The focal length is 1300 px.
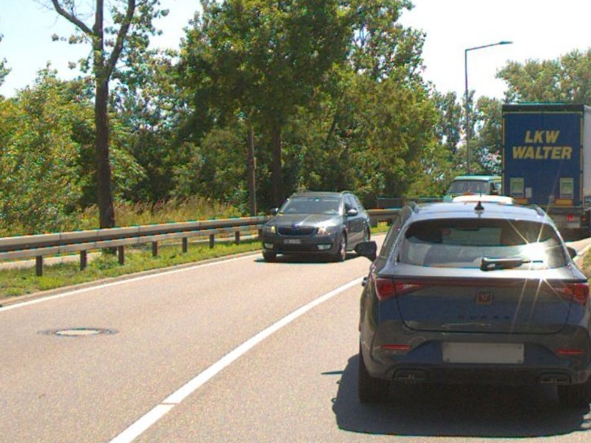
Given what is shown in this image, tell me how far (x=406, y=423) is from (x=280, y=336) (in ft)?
17.4

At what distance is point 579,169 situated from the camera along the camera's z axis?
1544 inches

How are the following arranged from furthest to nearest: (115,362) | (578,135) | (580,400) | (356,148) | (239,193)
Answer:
(356,148), (239,193), (578,135), (115,362), (580,400)

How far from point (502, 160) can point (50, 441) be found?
33.2 metres

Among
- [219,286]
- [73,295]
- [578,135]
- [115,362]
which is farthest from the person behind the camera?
[578,135]

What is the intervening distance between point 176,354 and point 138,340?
1147mm

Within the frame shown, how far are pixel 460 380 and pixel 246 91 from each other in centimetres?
2834

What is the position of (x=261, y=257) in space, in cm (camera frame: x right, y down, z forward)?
(-74, 75, 2903)

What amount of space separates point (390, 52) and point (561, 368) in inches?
2081

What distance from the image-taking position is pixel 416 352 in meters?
8.64

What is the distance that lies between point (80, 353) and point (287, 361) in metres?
1.99

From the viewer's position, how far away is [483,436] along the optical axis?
8282 mm

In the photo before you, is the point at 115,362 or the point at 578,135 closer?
the point at 115,362

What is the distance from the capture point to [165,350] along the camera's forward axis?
1276cm

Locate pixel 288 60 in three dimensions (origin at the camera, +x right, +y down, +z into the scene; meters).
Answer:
(-0.18, -4.50, 38.16)

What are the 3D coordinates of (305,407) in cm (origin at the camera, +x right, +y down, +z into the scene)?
(7, 127, 940)

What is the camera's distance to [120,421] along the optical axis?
8779mm

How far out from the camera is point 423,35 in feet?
199

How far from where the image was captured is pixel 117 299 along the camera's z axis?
18130 millimetres

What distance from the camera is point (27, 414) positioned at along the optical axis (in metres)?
9.08

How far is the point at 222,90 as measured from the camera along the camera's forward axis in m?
38.3

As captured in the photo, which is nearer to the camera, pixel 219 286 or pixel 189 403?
pixel 189 403

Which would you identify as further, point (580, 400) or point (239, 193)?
point (239, 193)
